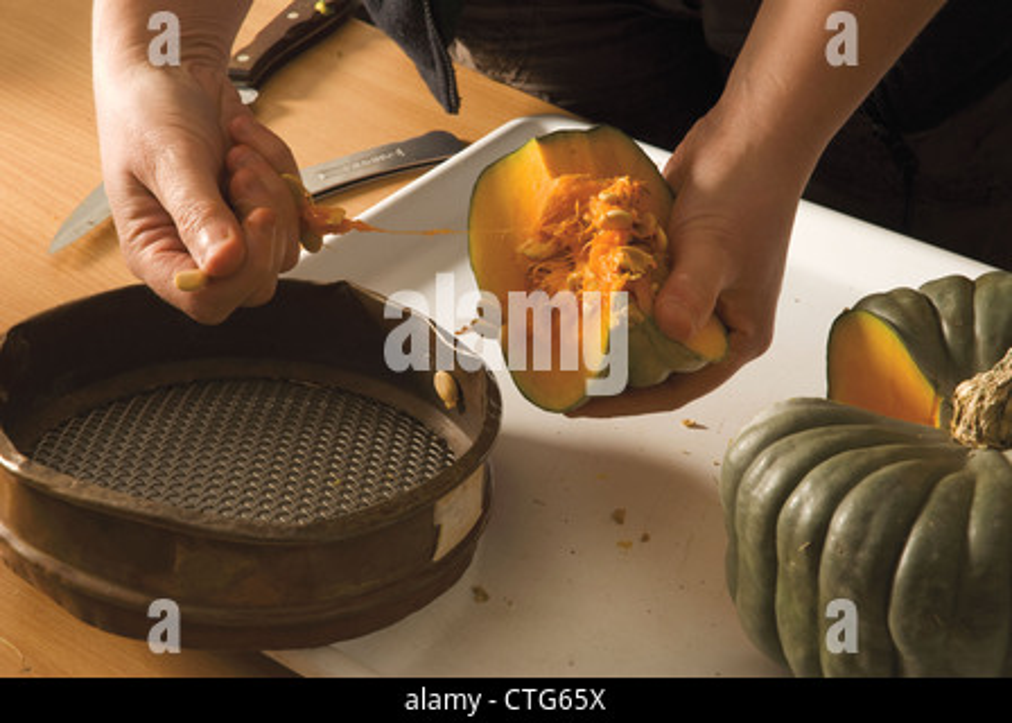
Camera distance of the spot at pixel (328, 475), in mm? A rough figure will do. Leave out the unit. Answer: 1116
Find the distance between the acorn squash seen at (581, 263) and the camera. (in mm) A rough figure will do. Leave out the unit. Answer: 1142
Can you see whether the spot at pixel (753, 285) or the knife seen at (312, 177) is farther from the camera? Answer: knife seen at (312, 177)
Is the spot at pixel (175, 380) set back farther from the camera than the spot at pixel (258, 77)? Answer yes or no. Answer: No
